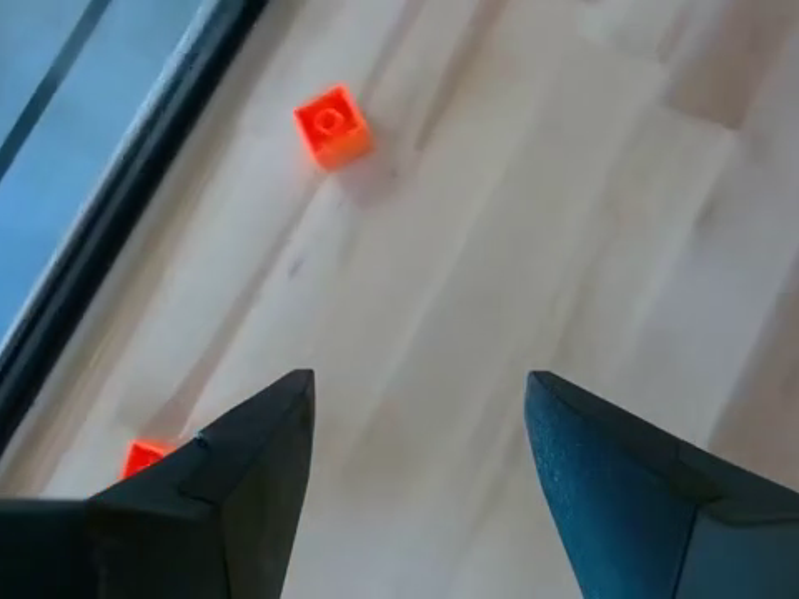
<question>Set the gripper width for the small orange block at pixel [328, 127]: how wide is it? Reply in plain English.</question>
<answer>Something like 3.4 centimetres.</answer>
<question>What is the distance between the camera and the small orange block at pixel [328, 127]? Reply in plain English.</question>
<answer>It's 28.1 centimetres away.</answer>
